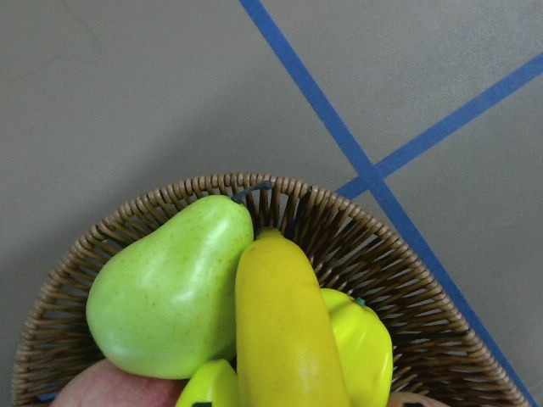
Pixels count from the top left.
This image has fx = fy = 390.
More than 100 mm between the camera and the spot at x=148, y=112? Reply YES or NO. YES
Estimate how far from the lens the spot at x=102, y=177 is. 240 mm
i need the depth for the spot at x=47, y=186 242 mm
Estimate the distance that separates the spot at x=60, y=82 and the spot at x=148, y=112. 58 mm
